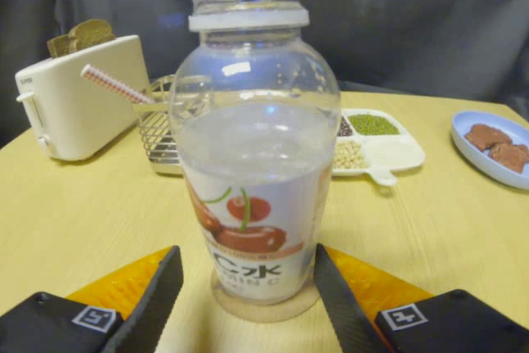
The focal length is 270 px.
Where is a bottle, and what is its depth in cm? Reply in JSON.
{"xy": [254, 95], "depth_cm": 7.9}
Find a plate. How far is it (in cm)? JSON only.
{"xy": [465, 119], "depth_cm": 33.7}
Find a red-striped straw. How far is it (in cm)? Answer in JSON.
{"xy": [91, 72], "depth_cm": 20.3}
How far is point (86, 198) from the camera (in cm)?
26.2
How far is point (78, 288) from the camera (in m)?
0.16
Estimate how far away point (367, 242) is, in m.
0.19
